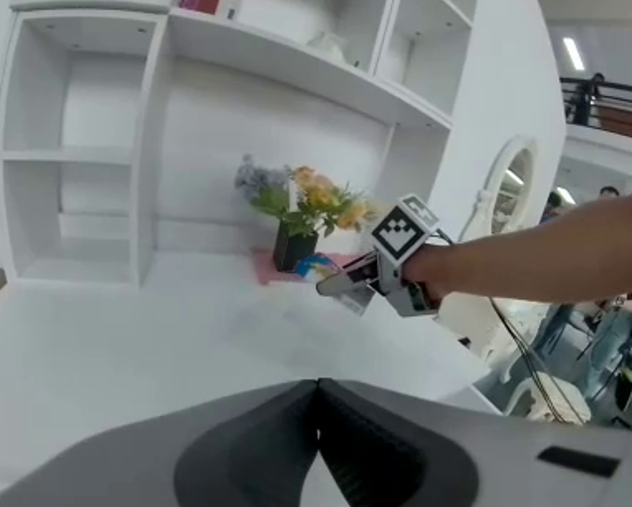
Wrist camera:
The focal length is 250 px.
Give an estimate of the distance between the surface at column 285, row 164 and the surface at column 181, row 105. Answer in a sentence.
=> The straight-line distance between the surface at column 285, row 164 and the surface at column 181, row 105 is 329 millimeters.
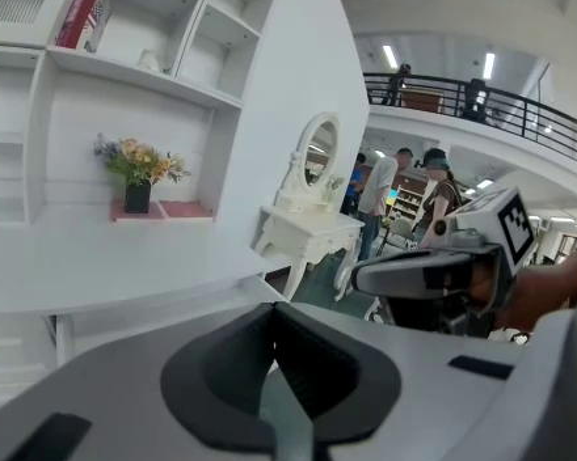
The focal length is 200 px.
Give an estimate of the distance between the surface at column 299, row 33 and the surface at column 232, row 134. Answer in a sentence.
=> The straight-line distance between the surface at column 299, row 33 and the surface at column 232, row 134 is 1007 millimeters.
